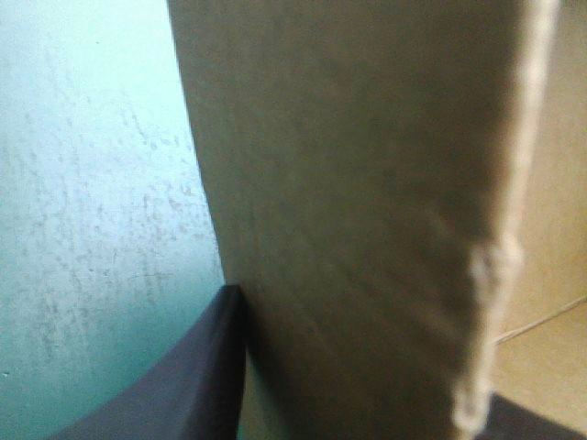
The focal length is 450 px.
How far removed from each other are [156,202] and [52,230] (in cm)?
7.2

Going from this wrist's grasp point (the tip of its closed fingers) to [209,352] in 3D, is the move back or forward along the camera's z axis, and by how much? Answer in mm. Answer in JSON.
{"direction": "back", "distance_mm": 37}

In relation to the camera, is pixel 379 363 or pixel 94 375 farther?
pixel 94 375

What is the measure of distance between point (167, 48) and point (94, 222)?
173 mm

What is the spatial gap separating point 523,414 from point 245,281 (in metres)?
0.07

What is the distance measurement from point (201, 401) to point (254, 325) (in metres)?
0.04

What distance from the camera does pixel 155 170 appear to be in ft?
1.17

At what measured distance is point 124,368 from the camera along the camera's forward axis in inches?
11.65

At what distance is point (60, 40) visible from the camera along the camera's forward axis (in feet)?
1.19

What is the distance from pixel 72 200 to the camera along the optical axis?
1.057ft

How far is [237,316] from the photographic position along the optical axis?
10.0 cm

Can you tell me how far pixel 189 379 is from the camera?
7.5 cm

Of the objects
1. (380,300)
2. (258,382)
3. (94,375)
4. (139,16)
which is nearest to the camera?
(380,300)

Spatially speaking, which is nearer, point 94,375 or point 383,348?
point 383,348

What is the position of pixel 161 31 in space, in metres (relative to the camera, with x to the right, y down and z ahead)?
(-0.114, -0.149, 0.409)

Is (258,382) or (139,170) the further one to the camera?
(139,170)

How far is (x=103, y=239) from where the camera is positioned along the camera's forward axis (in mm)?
321

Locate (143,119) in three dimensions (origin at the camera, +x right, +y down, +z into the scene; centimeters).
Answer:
(-11.9, -6.3, 36.9)

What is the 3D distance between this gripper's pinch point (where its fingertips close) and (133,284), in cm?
22.9

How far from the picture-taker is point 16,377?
0.886ft

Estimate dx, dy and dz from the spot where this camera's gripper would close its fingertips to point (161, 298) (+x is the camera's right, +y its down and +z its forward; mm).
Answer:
(-92, 40, 202)

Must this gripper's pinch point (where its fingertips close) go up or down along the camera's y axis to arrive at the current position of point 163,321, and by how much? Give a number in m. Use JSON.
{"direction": "down", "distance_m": 0.055}

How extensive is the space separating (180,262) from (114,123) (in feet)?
0.40

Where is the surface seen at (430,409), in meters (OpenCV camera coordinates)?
(0.019, 0.029, 0.062)

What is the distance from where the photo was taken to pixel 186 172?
0.37 m

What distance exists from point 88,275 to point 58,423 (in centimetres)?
8.9

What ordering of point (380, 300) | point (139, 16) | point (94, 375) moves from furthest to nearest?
point (139, 16) > point (94, 375) > point (380, 300)
